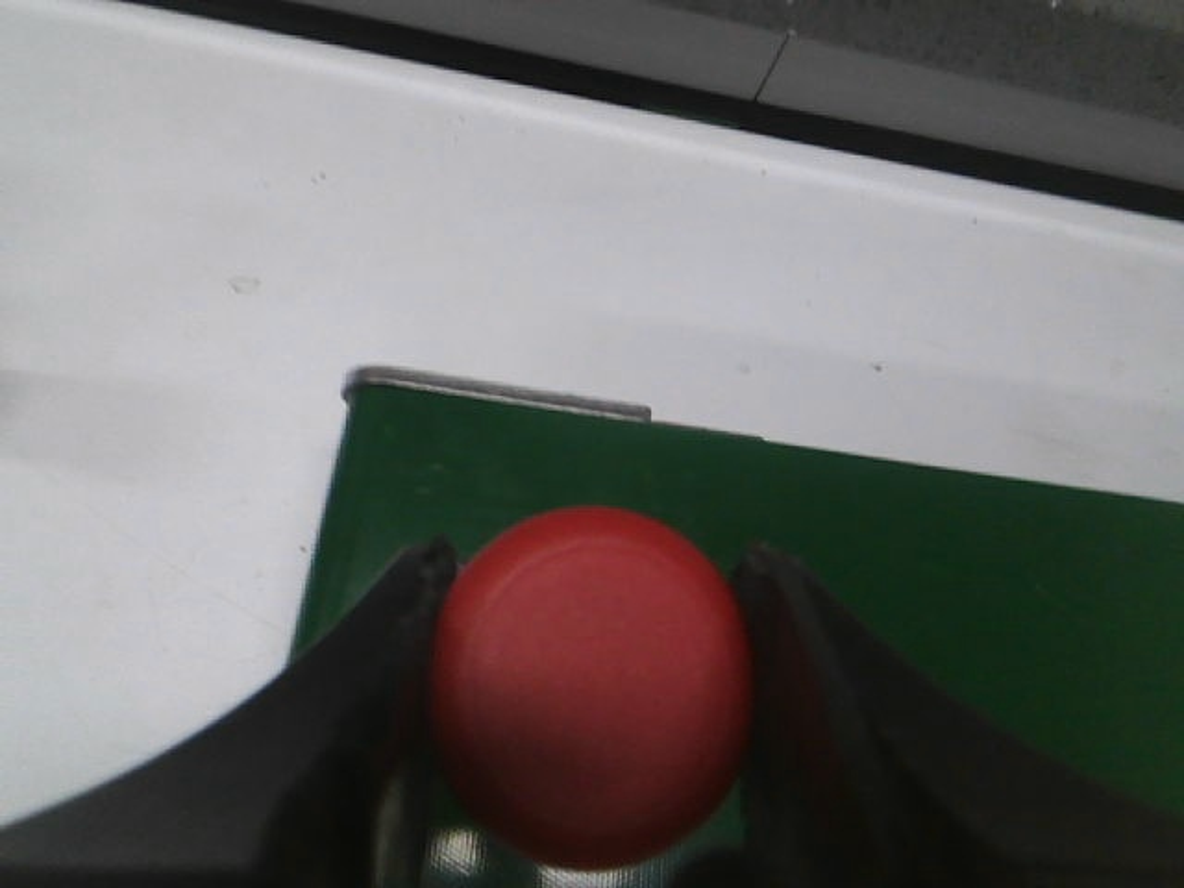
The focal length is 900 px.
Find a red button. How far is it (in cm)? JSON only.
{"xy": [594, 670], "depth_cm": 10.1}
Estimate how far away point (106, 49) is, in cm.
34.1
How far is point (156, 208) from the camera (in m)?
0.32
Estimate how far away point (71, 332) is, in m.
0.29
